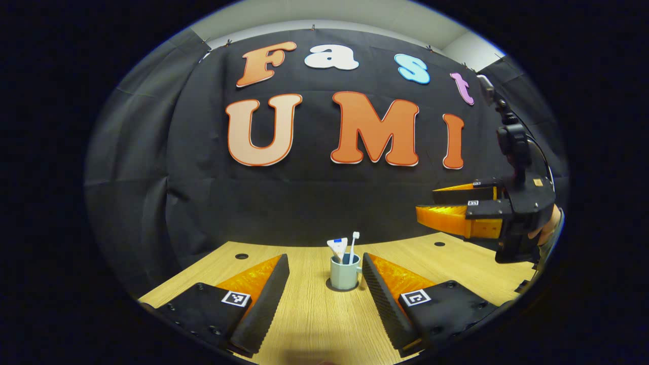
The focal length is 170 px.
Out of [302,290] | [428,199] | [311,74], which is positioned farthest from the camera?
[428,199]

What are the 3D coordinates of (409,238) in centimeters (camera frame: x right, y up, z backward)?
(42.2, -28.7, -69.3)

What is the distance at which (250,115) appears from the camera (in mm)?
517

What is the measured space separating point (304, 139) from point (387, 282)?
1.815 feet

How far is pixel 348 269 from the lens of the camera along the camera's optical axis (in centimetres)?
35.7

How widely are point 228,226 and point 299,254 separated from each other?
33.6 centimetres

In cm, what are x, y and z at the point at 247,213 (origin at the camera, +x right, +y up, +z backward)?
(-31.0, -11.9, -59.3)

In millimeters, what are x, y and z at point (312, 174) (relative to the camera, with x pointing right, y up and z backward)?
(-47, 56, -586)

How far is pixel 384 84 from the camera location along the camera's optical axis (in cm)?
53.8

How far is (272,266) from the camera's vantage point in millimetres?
116

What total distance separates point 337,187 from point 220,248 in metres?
0.58

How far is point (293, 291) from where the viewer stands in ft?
1.19

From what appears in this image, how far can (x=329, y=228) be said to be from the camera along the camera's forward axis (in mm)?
638

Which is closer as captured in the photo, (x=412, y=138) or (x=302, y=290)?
(x=302, y=290)

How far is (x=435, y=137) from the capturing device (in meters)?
0.60

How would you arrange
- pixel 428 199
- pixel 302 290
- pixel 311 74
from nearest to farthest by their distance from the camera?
pixel 302 290 < pixel 311 74 < pixel 428 199

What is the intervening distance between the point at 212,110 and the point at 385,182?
0.80m

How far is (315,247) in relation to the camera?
2.138ft

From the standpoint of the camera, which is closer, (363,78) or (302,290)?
(302,290)

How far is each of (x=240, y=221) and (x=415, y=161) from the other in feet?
2.62

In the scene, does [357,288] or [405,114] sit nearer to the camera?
[357,288]

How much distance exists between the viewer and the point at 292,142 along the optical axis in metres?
0.56

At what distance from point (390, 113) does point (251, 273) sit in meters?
0.71
